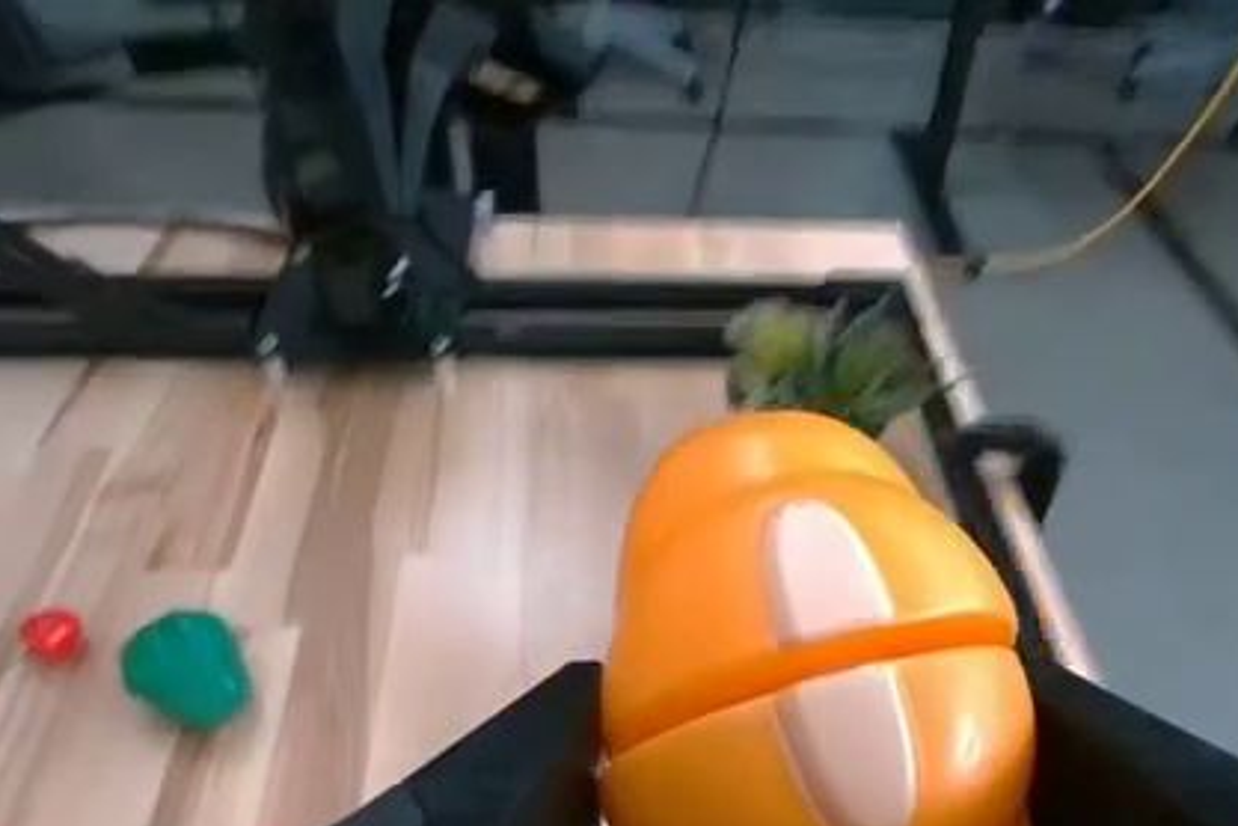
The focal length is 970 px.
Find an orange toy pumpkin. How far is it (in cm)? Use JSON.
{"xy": [814, 693], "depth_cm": 7.9}
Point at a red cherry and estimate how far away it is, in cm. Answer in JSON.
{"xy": [48, 628], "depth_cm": 44.9}
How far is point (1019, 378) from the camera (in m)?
2.159
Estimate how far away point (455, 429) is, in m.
0.593
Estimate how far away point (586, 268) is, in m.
0.718
